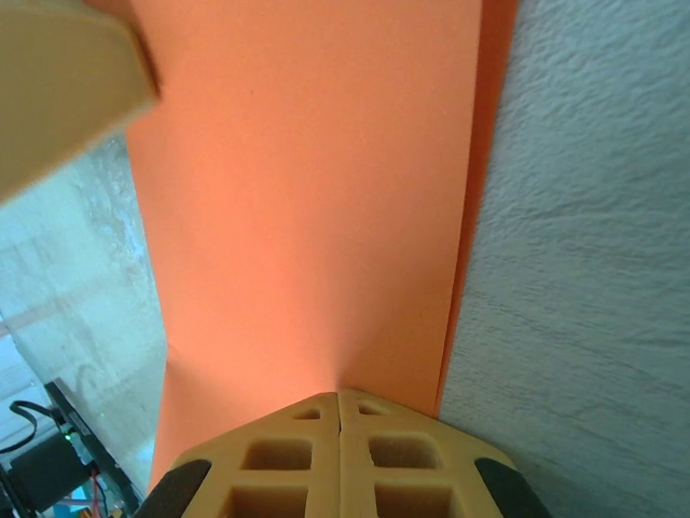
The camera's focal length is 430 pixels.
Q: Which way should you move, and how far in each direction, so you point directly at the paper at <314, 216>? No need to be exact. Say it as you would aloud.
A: Left one centimetre, up five centimetres.
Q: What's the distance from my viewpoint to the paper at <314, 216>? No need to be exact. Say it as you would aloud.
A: Seven centimetres.
